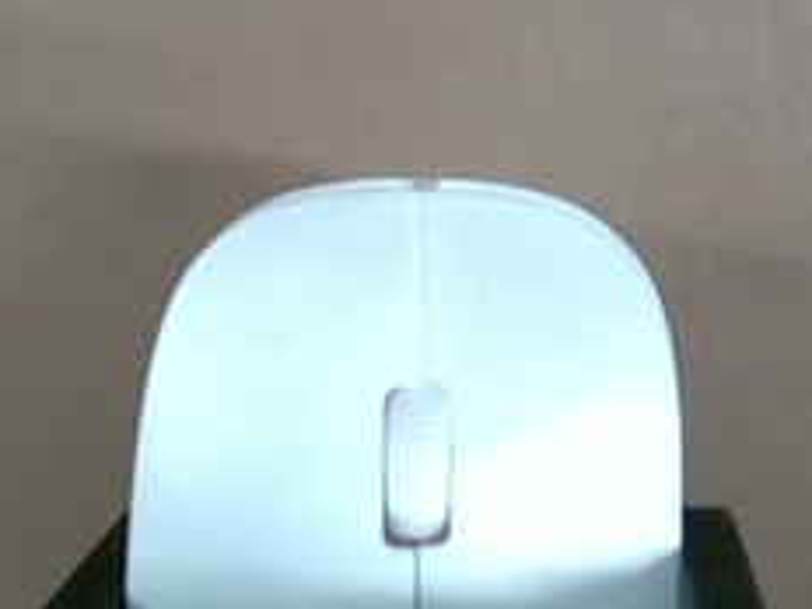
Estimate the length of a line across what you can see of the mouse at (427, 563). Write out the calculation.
Actual span ≈ 5.5 cm
Endpoints: (127, 563), (677, 563)
Span in the image = 677 − 127 = 550 px
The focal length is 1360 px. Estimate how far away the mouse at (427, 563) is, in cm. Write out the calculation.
Distance = focal length × actual span / span in the image = 1360 × 5.5 / 550 = 13.6 cm
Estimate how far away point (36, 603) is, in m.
0.213
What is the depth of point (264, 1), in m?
0.213
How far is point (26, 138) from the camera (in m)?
0.210
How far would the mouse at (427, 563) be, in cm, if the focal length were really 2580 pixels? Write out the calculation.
Distance = focal length × actual span / span in the image = 2580 × 5.5 / 550 = 25.8 cm
